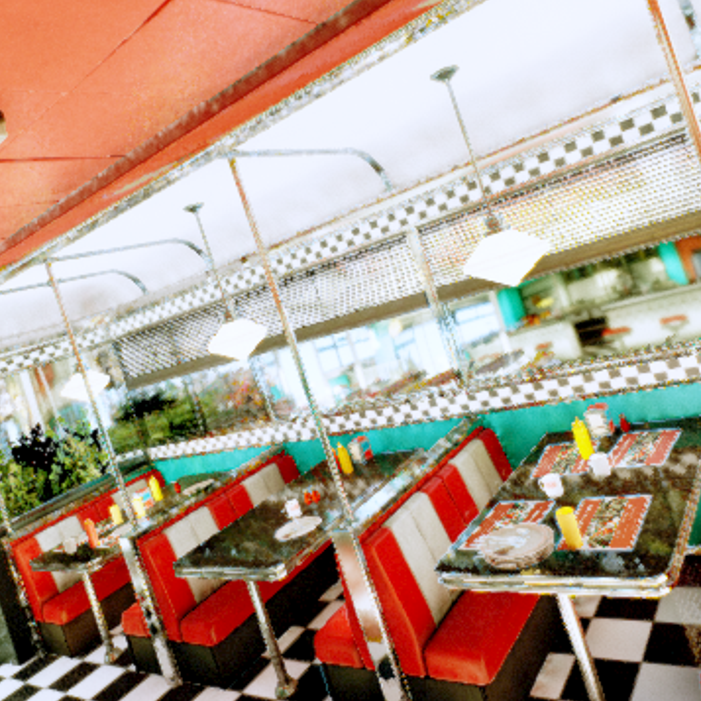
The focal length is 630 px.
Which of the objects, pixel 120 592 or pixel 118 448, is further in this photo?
pixel 118 448

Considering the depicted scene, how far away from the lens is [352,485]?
4557 mm

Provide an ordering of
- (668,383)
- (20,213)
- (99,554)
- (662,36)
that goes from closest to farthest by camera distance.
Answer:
(662,36) → (20,213) → (668,383) → (99,554)

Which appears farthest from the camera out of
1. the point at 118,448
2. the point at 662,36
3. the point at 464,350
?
the point at 118,448

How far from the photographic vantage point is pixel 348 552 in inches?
130

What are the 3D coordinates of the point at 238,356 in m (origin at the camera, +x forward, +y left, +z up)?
(4.25, 0.75, -0.02)

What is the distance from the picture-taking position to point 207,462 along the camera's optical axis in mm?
6486

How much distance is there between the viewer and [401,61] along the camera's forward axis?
2614mm

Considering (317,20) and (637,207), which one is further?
(637,207)

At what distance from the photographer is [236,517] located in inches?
201

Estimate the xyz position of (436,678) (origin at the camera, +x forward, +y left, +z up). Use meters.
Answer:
(3.25, -0.42, -1.58)

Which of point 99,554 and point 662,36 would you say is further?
point 99,554

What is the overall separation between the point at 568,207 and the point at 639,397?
124 centimetres

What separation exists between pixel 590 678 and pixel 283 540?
1.83 m

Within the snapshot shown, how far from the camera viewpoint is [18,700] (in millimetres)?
5192

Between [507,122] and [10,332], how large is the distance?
4.86 m

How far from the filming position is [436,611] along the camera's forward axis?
11.3 ft

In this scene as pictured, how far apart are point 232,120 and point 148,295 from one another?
3.90 m

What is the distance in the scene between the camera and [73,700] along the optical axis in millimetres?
4902

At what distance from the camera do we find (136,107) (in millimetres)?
2485

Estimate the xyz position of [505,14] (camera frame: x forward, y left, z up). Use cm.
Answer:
(245, -63, 138)

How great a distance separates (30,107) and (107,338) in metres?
5.00

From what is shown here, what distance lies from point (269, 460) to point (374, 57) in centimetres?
407
